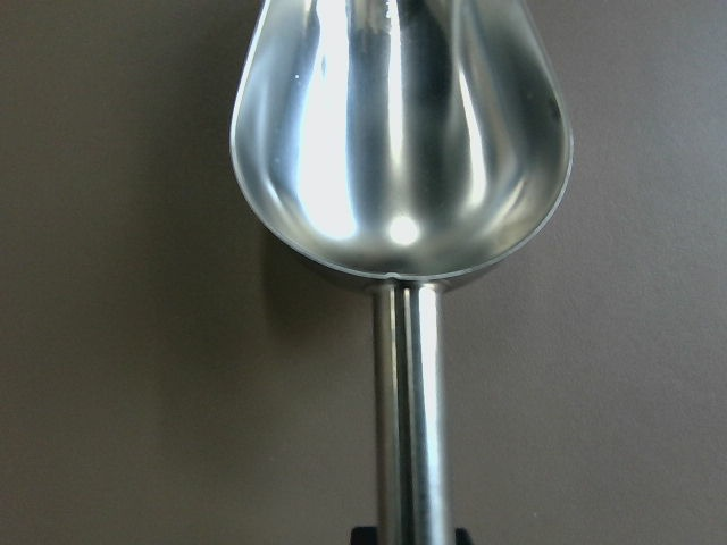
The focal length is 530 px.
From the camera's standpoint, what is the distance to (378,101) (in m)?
0.163

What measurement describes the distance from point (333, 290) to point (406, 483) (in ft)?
0.309

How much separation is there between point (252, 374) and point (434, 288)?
92 mm

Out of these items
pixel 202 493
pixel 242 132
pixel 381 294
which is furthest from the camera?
pixel 202 493

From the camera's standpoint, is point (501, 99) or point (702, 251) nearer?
point (501, 99)

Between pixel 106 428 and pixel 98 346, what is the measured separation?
1.13 inches

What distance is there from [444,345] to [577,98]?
107 mm

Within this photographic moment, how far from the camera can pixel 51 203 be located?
0.195 m

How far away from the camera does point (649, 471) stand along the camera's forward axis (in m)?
0.182

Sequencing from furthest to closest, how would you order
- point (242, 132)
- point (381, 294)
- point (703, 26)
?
point (703, 26) > point (242, 132) > point (381, 294)

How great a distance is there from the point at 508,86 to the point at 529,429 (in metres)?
0.115

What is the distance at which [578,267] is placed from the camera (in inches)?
7.54

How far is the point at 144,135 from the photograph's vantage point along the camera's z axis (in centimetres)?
19.8

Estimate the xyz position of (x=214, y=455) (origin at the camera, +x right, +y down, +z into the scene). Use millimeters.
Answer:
(-52, 64, 182)

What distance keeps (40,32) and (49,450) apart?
0.158 m

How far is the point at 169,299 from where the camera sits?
0.190 metres

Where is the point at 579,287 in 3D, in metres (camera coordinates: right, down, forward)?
(0.078, 0.006, 0.190)

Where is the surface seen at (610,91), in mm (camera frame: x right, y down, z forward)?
(94, -69, 200)

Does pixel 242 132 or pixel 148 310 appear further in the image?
pixel 148 310

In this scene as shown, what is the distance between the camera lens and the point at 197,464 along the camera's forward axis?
0.182 m

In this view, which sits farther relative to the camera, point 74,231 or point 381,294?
point 74,231

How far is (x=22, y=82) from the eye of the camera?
20.1 centimetres

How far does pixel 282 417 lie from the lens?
0.184m
